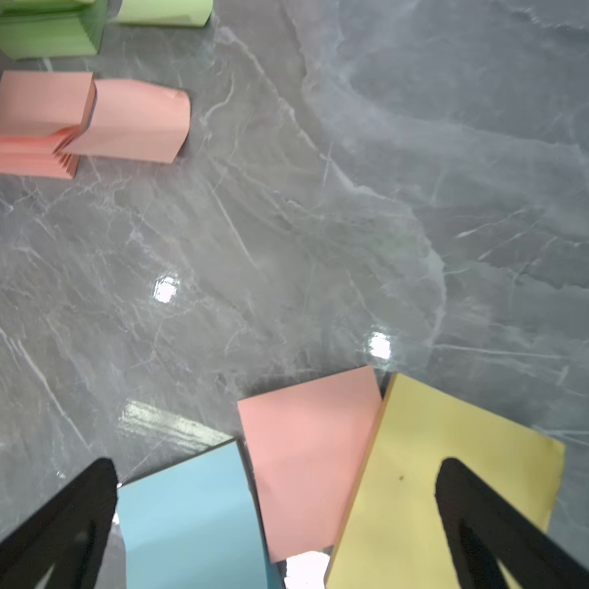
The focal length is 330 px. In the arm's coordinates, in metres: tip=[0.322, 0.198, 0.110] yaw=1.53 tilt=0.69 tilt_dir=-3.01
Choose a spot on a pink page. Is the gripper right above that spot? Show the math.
Pink page: pixel (307, 424)
Where the gripper would land: (300, 424)
Error right in the image ≈ 0.004 m
Error up in the image ≈ -0.001 m
Image right, in the arm's axes = (cos(yaw), sin(yaw)) = (cos(1.53), sin(1.53)) = (0.041, 0.999)
Image up, in the arm's axes = (-sin(yaw), cos(yaw)) = (-0.999, 0.041)
Move = error right × image right + error up × image up = 0.004 × (0.041, 0.999) + (-0.001) × (-0.999, 0.041) = (0.001, 0.004) m
Target = tip + move = (0.322, 0.198) + (0.001, 0.004) = (0.323, 0.202) m
Length of the move = √(0.001² + 0.004²) = 0.004 m
Lined up (within 0.02 m)? 0.004 < 0.02, so yes
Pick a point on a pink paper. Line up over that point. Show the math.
Pink paper: pixel (137, 127)
Where the gripper would land: (300, 424)
Error right in the image ≈ -0.116 m
Error up in the image ≈ 0.182 m
Image right, in the arm's axes = (cos(yaw), sin(yaw)) = (cos(1.53), sin(1.53)) = (0.041, 0.999)
Image up, in the arm's axes = (-sin(yaw), cos(yaw)) = (-0.999, 0.041)
Move = error right × image right + error up × image up = -0.116 × (0.041, 0.999) + 0.182 × (-0.999, 0.041) = (-0.187, -0.108) m
Target = tip + move = (0.322, 0.198) + (-0.187, -0.108) = (0.135, 0.090) m
Length of the move = √((-0.187)² + (-0.108)²) = 0.216 m
Lined up before the move (within 0.02 m)? 0.216 ≥ 0.02, so no
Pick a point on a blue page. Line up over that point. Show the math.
Blue page: pixel (190, 528)
Where the gripper would land: (300, 424)
Error right in the image ≈ -0.060 m
Error up in the image ≈ -0.052 m
Image right, in the arm's axes = (cos(yaw), sin(yaw)) = (cos(1.53), sin(1.53)) = (0.041, 0.999)
Image up, in the arm's axes = (-sin(yaw), cos(yaw)) = (-0.999, 0.041)
Move = error right × image right + error up × image up = -0.060 × (0.041, 0.999) + (-0.052) × (-0.999, 0.041) = (0.049, -0.062) m
Target = tip + move = (0.322, 0.198) + (0.049, -0.062) = (0.371, 0.136) m
Length of the move = √(0.049² + (-0.062)²) = 0.079 m
Lined up before the move (within 0.02 m)? 0.079 ≥ 0.02, so no
